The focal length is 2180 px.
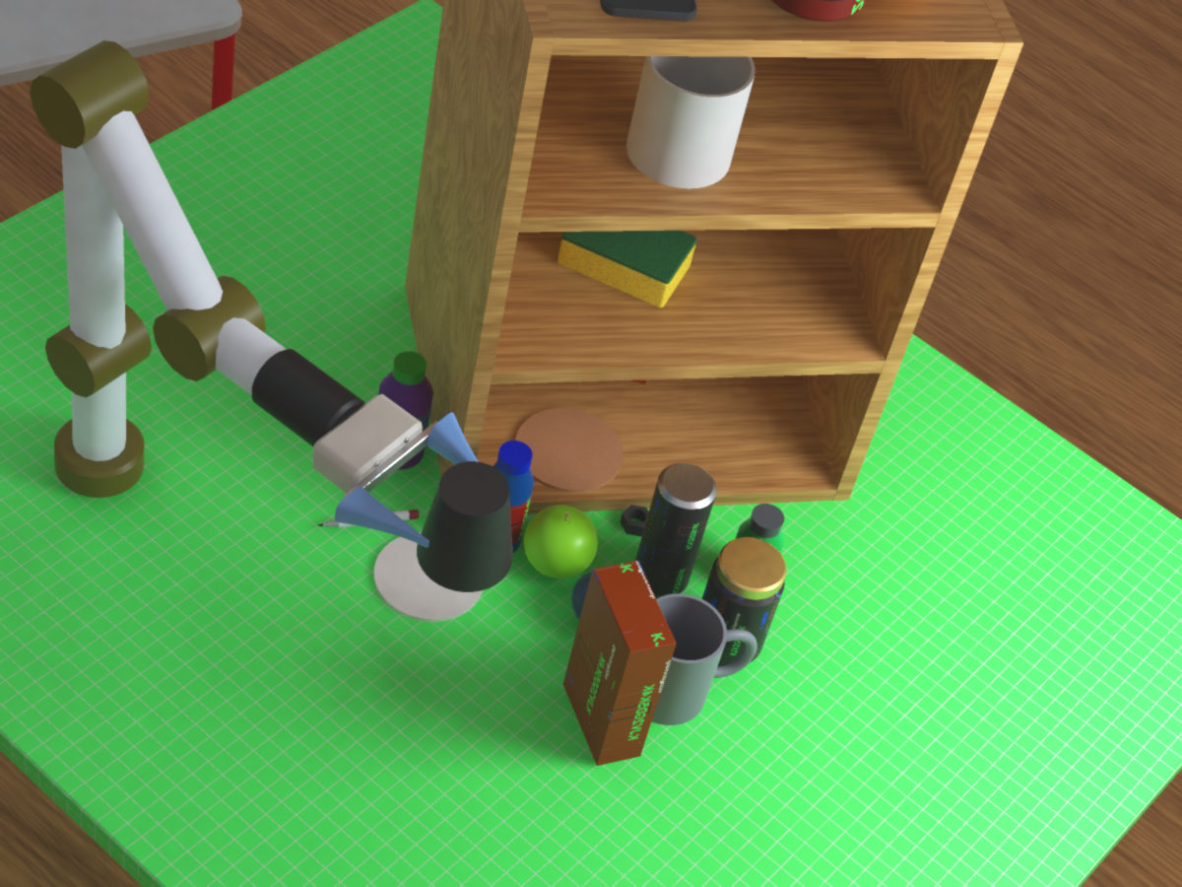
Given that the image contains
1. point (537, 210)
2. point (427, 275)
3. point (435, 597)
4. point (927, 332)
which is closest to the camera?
point (537, 210)

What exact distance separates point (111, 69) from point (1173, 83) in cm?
273.9

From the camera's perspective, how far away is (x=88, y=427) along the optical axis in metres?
1.920

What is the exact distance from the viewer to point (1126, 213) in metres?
3.697

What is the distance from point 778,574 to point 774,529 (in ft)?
0.237

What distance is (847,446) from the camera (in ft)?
6.785

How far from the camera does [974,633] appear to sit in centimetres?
202.9

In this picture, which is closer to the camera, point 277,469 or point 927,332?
point 277,469

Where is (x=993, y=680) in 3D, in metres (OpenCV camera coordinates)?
(0.368, 0.217, 1.995)

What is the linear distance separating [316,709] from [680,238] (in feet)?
1.748

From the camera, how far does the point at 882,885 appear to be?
5.999 feet

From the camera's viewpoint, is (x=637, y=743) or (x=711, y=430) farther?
(x=711, y=430)

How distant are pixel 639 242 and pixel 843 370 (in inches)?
8.53

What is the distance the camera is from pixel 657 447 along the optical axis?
6.884 feet

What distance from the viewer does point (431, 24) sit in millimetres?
2506

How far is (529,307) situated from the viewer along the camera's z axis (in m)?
1.940

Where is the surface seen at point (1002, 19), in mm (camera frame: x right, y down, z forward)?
(325, -335, 1725)
